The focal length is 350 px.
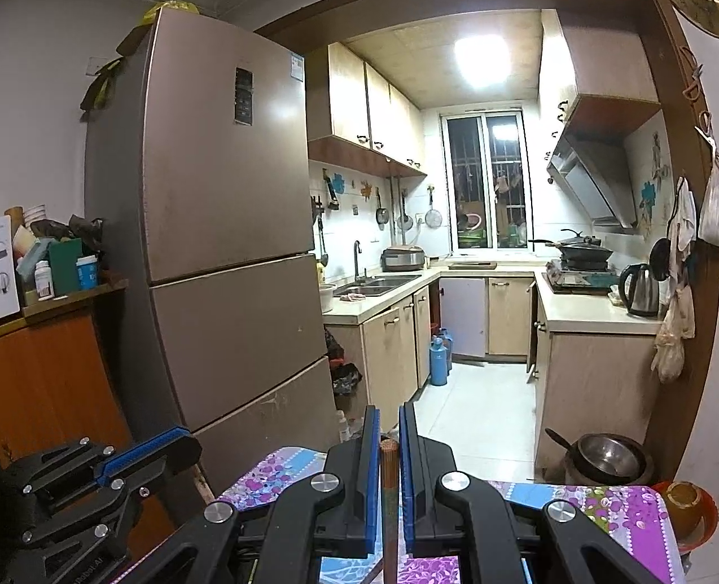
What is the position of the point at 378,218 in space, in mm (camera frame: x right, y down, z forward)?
(165, -647, 3022)

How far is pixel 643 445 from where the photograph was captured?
1030mm

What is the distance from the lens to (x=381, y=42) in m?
1.719

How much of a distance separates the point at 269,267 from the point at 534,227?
8.923ft

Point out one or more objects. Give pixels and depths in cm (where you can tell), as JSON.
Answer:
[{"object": "tall fridge", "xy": [219, 254], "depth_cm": 78.5}, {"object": "orange bowl", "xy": [711, 514]}]

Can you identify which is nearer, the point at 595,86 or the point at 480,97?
the point at 595,86

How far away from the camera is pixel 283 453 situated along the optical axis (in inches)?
26.70

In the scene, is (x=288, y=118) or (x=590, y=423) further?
(x=590, y=423)

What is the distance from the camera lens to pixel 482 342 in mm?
2750

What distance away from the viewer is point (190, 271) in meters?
0.717

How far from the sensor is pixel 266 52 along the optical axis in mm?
840

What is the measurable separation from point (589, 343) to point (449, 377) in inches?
62.37

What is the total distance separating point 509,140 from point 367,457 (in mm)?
3420

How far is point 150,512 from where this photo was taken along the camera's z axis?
2.501 ft

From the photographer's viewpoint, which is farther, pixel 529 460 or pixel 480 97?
pixel 480 97

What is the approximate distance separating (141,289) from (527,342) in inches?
104.29

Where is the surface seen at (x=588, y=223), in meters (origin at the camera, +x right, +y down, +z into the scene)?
(1.877, -0.612, 2.397)

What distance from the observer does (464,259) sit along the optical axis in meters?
3.063
